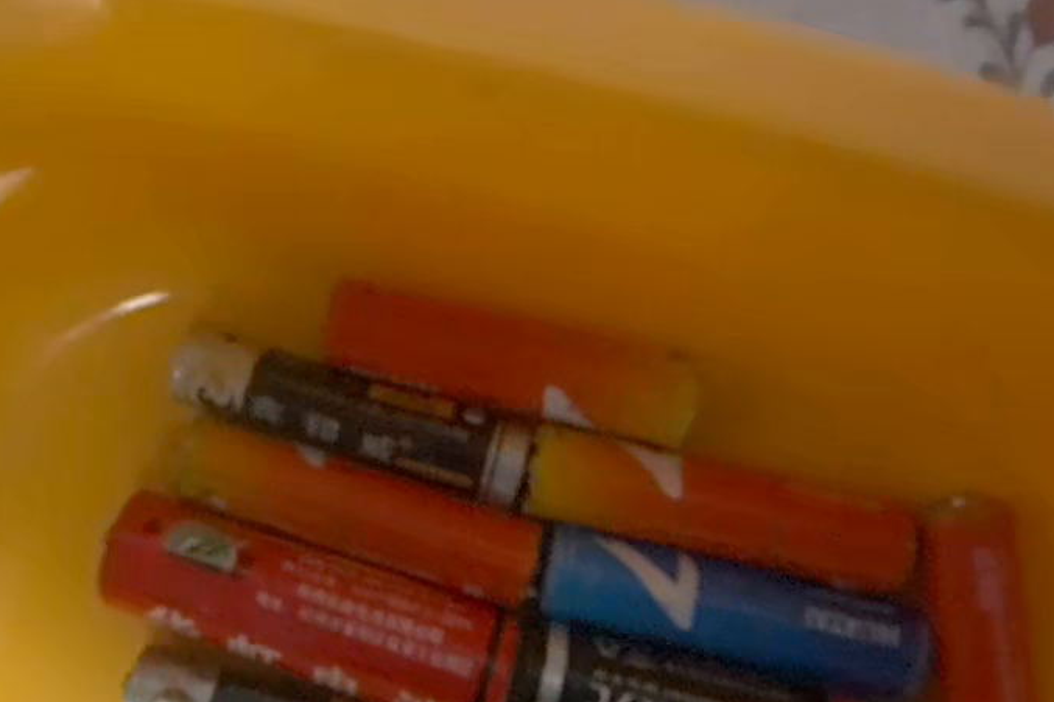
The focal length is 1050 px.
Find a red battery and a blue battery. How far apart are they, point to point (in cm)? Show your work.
Red battery: pixel (343, 623), depth ≈ 11.8 cm
Blue battery: pixel (821, 635), depth ≈ 11.9 cm
Gap in the image plane ≈ 5.4 cm
Depth gap = 11.9 - 11.8 = 0.1 cm
Total distance = sqrt(gap in the image plane^2 + depth gap^2) = sqrt(5.4^2 + 0.1^2) = 5.4 cm
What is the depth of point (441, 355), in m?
0.122
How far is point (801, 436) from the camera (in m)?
0.128
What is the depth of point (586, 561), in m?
0.120
